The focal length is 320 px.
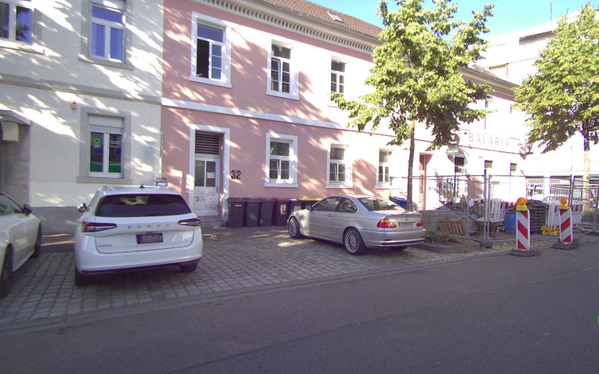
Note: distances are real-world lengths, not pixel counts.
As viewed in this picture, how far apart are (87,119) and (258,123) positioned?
5682mm

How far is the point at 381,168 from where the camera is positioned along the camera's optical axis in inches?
652

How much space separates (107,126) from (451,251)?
10.8 meters

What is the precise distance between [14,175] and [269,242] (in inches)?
291

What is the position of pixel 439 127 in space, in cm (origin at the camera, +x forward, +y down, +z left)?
(1101, -194, -475)

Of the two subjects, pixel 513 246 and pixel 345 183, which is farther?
pixel 345 183

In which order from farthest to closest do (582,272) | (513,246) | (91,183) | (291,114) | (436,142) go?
(291,114) > (436,142) > (91,183) > (513,246) > (582,272)

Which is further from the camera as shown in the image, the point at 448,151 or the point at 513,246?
the point at 448,151

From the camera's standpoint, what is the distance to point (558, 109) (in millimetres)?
16064

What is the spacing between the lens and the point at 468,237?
9.77 meters

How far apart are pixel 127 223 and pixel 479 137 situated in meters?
21.4

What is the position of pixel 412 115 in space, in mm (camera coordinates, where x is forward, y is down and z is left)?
(10139, -2151, -3514)

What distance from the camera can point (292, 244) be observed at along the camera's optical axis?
8485 mm

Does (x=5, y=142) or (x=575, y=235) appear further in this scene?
(x=575, y=235)

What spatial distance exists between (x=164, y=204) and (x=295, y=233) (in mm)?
5565

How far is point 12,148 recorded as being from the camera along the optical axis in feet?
29.8

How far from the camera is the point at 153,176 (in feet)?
35.9

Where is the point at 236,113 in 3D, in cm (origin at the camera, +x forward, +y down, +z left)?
(1237, -270, 238)

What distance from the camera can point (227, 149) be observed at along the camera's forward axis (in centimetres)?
1225

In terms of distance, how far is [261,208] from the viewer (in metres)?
12.3

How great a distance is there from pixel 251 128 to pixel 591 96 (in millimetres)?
15369

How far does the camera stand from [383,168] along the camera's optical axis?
55.0 ft

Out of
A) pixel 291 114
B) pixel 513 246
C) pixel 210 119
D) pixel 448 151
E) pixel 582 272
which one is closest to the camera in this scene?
pixel 582 272
